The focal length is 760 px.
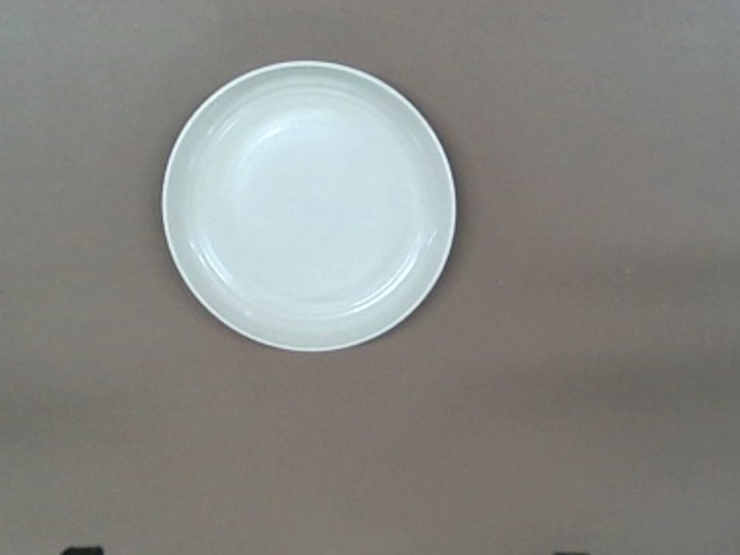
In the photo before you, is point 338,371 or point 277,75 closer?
point 277,75

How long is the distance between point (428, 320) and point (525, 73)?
186 millimetres

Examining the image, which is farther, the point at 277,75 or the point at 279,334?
the point at 279,334

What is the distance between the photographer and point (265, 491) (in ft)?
1.937

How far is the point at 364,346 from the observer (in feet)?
1.848

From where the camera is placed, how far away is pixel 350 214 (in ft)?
1.767

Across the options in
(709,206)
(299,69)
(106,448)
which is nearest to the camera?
(299,69)

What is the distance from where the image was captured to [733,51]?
20.23 inches

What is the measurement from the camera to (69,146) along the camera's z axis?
53.3cm

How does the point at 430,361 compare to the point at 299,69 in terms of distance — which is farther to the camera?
the point at 430,361

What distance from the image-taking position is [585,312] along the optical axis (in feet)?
1.823

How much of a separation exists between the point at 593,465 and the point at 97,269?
0.402 meters

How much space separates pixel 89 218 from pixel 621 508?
18.09 inches

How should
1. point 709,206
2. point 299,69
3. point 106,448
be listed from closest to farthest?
1. point 299,69
2. point 709,206
3. point 106,448

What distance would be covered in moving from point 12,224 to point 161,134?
12.8cm

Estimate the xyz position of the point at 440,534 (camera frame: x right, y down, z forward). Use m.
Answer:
(0.056, 0.204, 0.597)

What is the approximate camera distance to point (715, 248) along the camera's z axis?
544 millimetres

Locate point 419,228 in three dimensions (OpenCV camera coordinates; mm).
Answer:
(35, -34, 534)

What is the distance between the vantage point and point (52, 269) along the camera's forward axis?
1.816 ft

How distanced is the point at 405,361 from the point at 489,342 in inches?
2.53

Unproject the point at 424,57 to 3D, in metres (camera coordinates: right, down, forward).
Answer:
(0.037, -0.149, 0.518)

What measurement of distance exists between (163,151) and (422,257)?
0.640 ft

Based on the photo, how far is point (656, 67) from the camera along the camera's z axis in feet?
1.696
